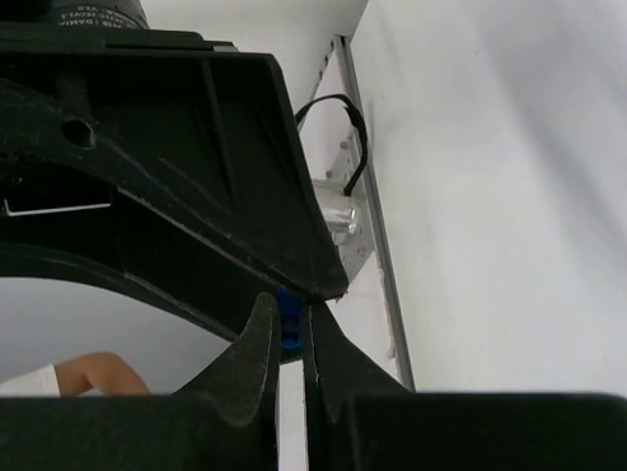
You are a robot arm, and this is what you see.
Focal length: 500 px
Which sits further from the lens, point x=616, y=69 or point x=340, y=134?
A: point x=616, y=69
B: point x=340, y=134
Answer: B: point x=340, y=134
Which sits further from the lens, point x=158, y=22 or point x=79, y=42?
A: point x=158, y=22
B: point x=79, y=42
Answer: A: point x=158, y=22
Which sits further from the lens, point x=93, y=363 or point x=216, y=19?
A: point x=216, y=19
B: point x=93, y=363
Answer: B: point x=93, y=363
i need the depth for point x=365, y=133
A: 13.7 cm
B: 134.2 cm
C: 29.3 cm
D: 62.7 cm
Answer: D: 62.7 cm
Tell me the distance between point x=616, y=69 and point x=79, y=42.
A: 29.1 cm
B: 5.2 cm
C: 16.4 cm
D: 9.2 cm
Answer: A: 29.1 cm
